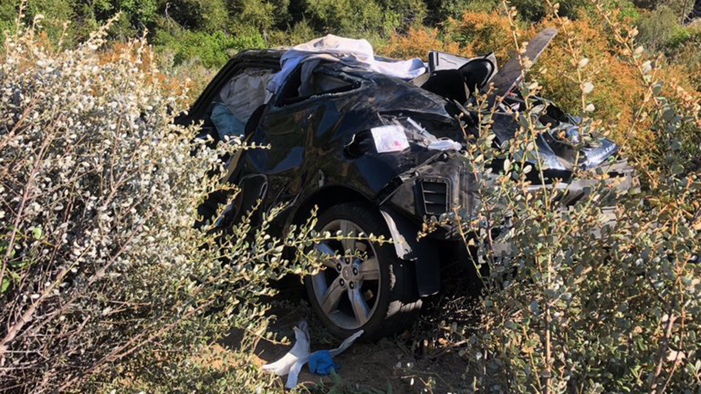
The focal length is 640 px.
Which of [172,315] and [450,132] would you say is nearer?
[172,315]

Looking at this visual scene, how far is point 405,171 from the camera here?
347cm

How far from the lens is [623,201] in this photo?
2039 mm

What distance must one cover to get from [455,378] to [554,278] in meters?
1.76

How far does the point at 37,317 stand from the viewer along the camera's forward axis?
2.22m

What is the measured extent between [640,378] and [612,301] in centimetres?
27

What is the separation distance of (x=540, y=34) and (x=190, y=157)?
2698mm

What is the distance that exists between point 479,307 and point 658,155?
3.02 m

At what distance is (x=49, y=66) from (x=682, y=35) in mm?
20642

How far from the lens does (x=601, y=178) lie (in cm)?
203

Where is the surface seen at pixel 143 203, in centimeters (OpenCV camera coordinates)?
(-80, 2, 246)

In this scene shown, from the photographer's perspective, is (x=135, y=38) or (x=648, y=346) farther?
(x=135, y=38)

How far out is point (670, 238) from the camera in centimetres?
190

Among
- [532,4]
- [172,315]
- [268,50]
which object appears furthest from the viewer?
[532,4]

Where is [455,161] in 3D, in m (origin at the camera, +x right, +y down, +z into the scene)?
(0.56, -0.19, 3.42)

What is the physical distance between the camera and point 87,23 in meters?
21.5

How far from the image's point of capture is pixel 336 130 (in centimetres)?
395

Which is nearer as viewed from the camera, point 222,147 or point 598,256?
point 598,256

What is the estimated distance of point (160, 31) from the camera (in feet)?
77.0

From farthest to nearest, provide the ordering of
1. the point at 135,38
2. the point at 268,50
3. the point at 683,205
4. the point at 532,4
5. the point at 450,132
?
1. the point at 532,4
2. the point at 268,50
3. the point at 450,132
4. the point at 135,38
5. the point at 683,205

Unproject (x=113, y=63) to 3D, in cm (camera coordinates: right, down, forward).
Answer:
(-105, -59, 285)

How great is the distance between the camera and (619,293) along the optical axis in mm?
2129

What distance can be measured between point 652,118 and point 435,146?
4.88 ft
